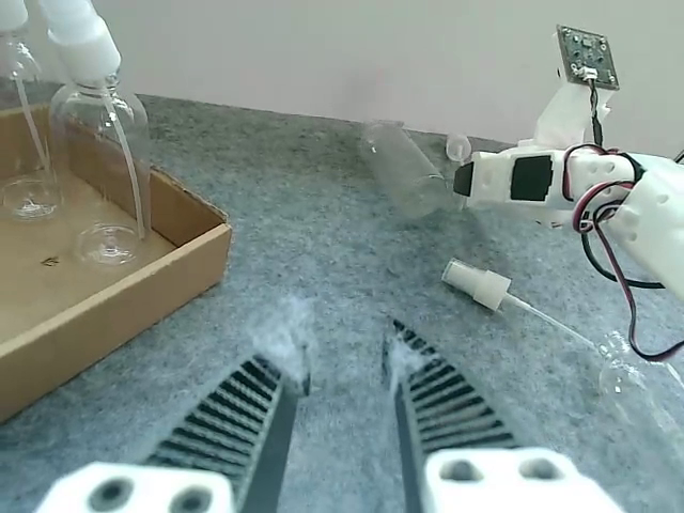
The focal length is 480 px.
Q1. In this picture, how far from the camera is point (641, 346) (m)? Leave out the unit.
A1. 0.304

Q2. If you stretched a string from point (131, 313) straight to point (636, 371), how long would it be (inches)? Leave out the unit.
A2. 11.1

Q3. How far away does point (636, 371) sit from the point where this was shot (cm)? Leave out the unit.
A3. 28.7

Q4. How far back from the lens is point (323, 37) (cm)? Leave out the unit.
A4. 41.7

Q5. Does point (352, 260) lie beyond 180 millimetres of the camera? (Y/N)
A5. Y

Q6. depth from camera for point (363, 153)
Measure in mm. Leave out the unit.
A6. 409

